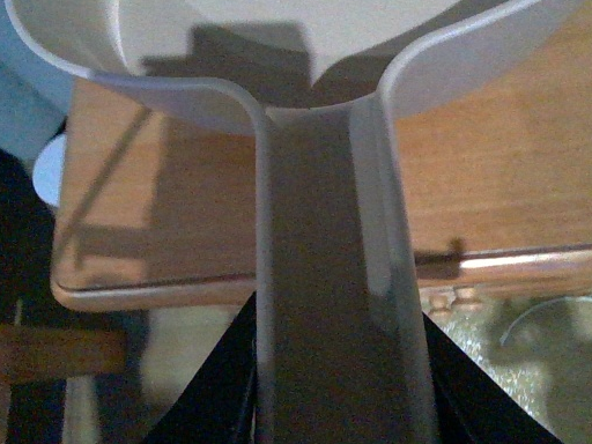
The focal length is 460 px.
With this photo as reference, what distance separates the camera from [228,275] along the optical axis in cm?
22.3

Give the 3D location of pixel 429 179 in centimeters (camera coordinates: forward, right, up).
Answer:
(22.1, 6.4, 2.0)

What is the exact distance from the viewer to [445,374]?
0.08 m

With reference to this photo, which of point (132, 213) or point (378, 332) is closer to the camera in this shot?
point (378, 332)

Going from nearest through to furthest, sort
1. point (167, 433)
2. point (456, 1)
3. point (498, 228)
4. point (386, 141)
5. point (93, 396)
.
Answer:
point (167, 433) < point (386, 141) < point (456, 1) < point (498, 228) < point (93, 396)

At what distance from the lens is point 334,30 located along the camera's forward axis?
0.590ft

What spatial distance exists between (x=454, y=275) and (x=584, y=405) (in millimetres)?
558

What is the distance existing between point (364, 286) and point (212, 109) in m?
0.06

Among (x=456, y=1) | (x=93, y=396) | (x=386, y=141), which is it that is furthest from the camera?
(x=93, y=396)

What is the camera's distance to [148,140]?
24.8 cm

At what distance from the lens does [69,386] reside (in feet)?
2.41

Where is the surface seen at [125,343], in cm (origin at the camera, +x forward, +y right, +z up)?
(73.7, -27.3, -19.5)

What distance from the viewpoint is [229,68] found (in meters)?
0.19

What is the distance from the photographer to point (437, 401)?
73mm

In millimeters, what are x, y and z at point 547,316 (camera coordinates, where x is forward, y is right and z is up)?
(656, 355, -133)

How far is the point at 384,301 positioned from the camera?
84mm

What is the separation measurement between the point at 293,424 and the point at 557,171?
0.623 ft

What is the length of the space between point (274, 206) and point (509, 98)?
182mm

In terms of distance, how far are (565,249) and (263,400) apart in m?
0.18

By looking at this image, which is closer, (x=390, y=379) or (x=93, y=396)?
(x=390, y=379)

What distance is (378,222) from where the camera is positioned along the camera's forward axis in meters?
0.09

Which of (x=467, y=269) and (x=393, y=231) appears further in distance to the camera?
(x=467, y=269)

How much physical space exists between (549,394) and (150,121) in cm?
63.7
